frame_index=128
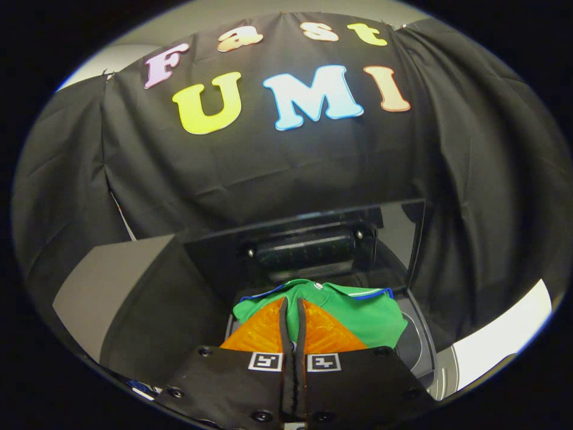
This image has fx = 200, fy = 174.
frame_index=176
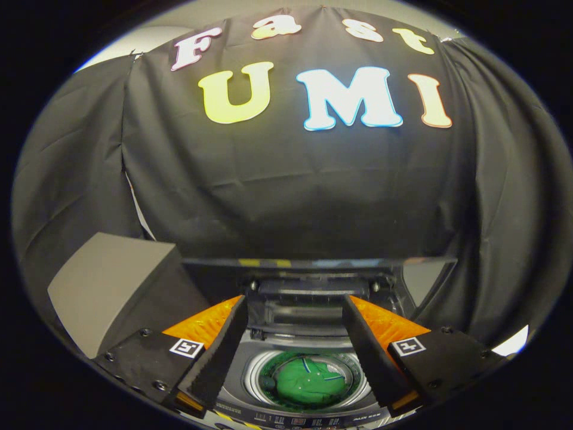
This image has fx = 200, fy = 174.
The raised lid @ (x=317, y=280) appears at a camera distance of 0.206 m.
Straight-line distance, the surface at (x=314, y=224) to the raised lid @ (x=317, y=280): 0.571 m.
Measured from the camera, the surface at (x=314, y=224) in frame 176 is 0.770 m away.
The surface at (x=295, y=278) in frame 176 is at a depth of 0.211 m.
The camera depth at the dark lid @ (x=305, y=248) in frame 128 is 0.250 m.
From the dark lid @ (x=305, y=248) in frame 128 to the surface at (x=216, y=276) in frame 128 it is 0.176 m.
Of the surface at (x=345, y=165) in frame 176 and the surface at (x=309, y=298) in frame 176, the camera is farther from the surface at (x=345, y=165) in frame 176.
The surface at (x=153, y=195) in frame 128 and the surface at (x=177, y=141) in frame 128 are 0.312 m apart.
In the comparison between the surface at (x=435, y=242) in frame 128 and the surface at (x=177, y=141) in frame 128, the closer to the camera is the surface at (x=177, y=141) in frame 128.
